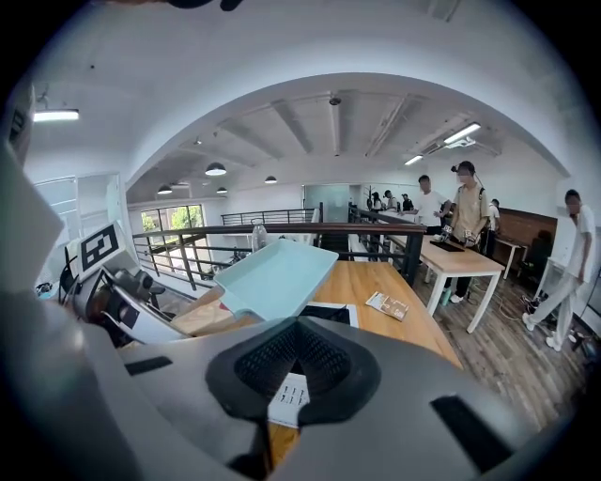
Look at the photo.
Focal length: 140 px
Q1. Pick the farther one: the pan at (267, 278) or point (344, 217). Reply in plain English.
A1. Out of the pan at (267, 278) and point (344, 217), the one further from the camera is point (344, 217).

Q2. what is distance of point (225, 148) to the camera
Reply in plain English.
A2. Relative to the camera, point (225, 148) sits at a depth of 400 cm.

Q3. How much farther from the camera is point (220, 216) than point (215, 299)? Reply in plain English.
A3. Point (220, 216) is more remote from the camera than point (215, 299) by 592 cm.

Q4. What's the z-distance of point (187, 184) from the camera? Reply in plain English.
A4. In camera coordinates, point (187, 184) has a depth of 423 cm.

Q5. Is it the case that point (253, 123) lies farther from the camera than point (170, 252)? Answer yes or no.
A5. no

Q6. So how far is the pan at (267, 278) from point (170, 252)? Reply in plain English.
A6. The straight-line distance between the pan at (267, 278) and point (170, 252) is 673 cm.

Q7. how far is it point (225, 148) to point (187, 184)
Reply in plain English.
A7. Straight-line distance, point (225, 148) to point (187, 184): 197 cm.

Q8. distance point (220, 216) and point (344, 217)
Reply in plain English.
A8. Point (220, 216) and point (344, 217) are 602 cm apart.

